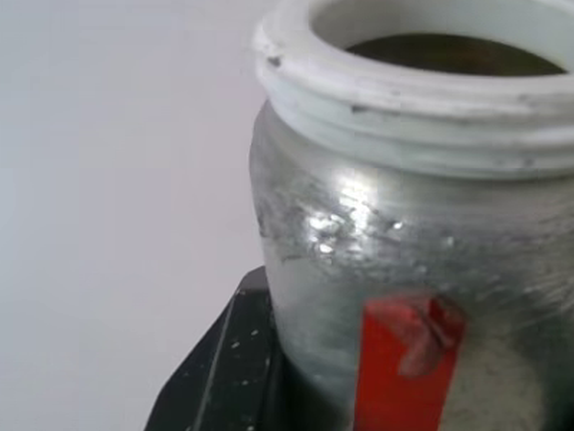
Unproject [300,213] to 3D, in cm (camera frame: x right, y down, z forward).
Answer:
(0.2, 0.0, 5.7)

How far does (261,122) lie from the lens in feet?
0.205

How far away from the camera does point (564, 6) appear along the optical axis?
0.059m

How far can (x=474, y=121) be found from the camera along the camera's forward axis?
47mm

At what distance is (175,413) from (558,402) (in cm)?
4.3

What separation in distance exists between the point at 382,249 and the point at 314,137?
0.013 m

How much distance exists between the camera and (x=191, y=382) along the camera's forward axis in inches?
2.59

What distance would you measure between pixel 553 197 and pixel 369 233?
1.8 centimetres

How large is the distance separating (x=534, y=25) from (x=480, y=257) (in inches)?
1.14

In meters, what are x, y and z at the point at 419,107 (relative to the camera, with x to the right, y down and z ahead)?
(0.011, -0.009, 0.048)

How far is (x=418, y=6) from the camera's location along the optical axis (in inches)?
2.52

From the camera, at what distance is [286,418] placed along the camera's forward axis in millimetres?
69

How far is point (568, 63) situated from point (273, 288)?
4.1 centimetres

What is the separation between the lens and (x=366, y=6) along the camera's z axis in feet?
0.208

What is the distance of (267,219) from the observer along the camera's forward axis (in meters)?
0.061

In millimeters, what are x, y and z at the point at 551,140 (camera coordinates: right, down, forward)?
(23, -7, 48)

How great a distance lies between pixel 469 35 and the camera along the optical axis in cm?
6.5

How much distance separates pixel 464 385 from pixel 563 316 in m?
0.012
